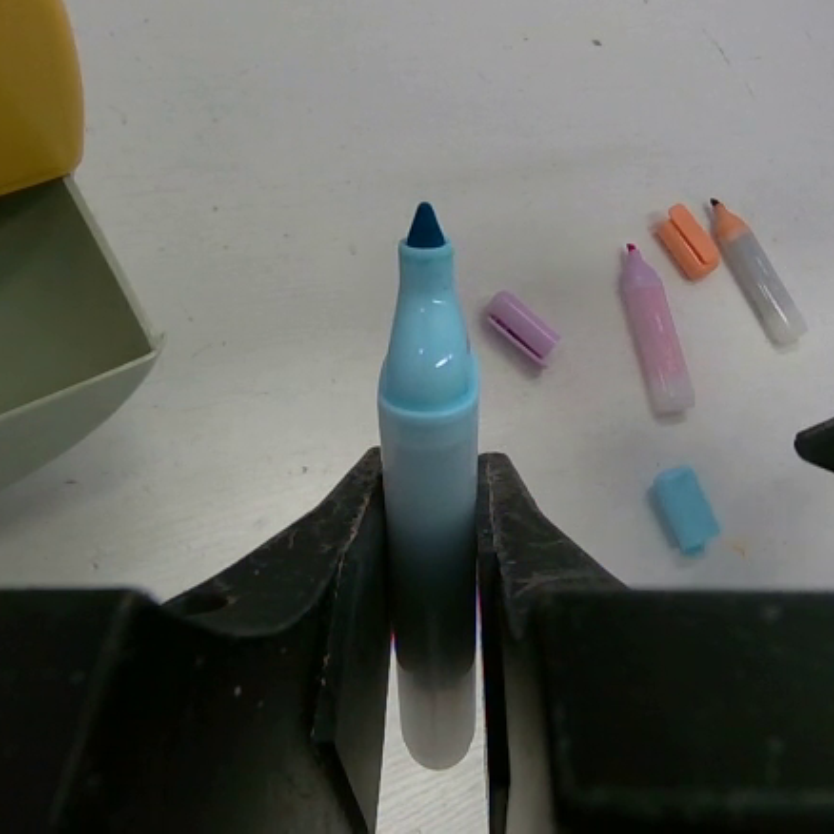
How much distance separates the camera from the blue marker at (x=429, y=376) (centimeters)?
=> approx. 10 centimeters
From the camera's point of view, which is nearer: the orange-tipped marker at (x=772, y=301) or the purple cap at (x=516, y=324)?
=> the purple cap
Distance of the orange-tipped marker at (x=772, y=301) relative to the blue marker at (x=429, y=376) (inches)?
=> approx. 16 inches
